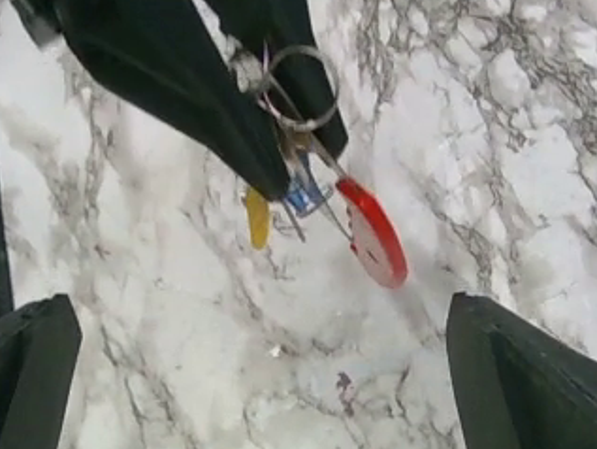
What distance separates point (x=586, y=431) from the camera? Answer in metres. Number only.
0.082

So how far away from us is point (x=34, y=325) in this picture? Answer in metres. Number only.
0.126

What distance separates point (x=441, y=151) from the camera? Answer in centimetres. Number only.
44.5

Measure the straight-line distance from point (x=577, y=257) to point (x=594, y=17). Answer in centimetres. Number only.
15.1

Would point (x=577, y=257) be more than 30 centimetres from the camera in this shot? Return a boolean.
true

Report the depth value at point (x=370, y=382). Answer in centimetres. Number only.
40.9

